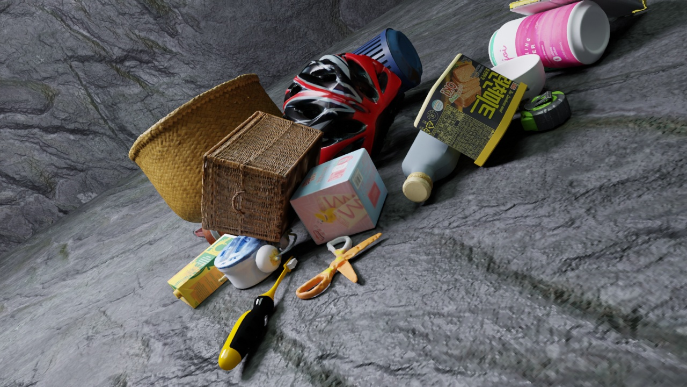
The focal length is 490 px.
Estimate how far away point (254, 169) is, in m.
0.655
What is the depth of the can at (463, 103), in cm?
64.1
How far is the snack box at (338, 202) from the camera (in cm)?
67.2
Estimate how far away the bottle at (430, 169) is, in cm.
66.4
